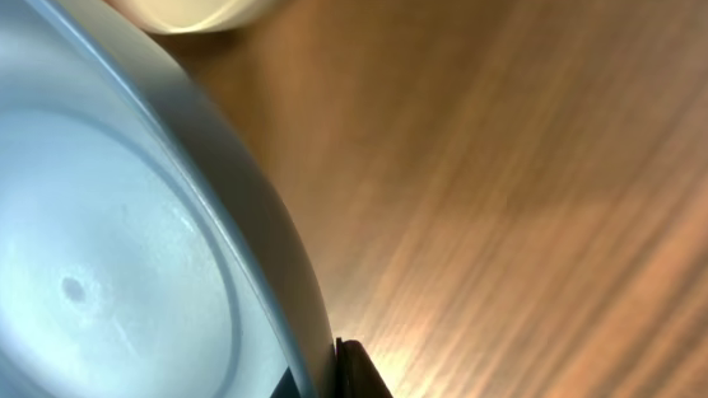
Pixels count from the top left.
Query: How far does the surface at (141,284) sit from the surface at (464,107) in inches?
Result: About 6.8 inches.
Query: Which is nearest the camera out of the surface at (681,248) and the surface at (308,201)?
Result: The surface at (681,248).
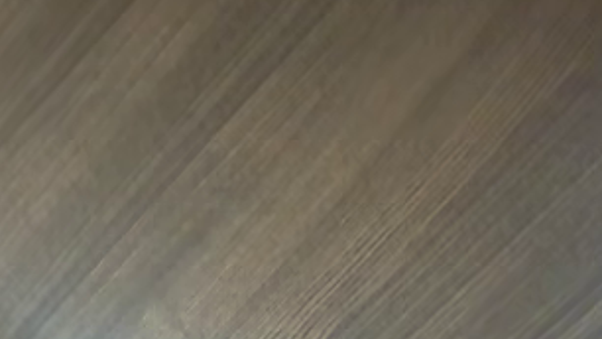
Query: How far does the surface at (439,198) sit from the surface at (488,338) in inches?
Result: About 3.2 inches.
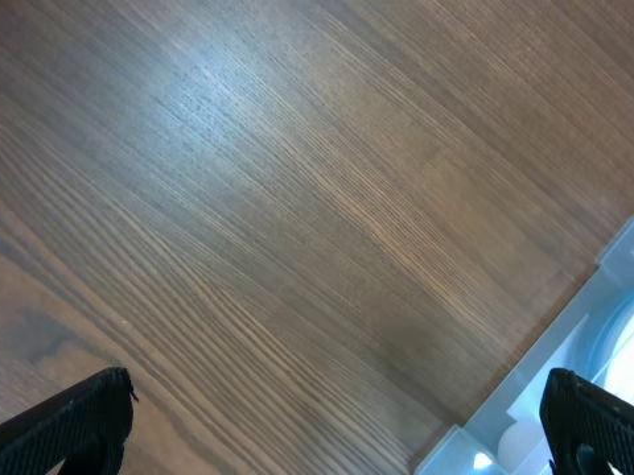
Query: How far does the surface at (579,190) sit from the surface at (107,66) in inches?
Result: About 17.0 inches.
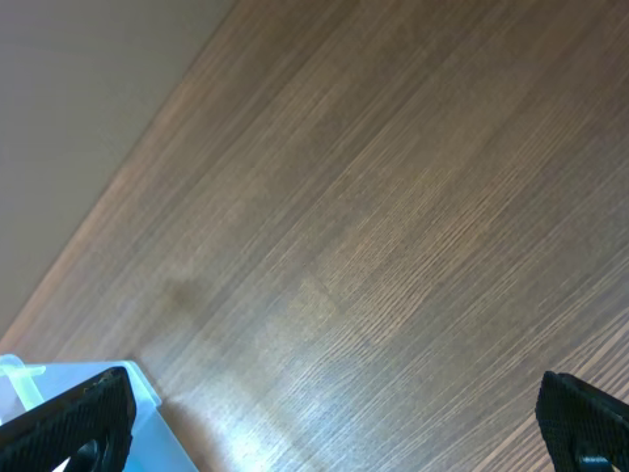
Query: How far does the surface at (164,373) sit from the surface at (426,286) in inches?
Result: About 11.8 inches.
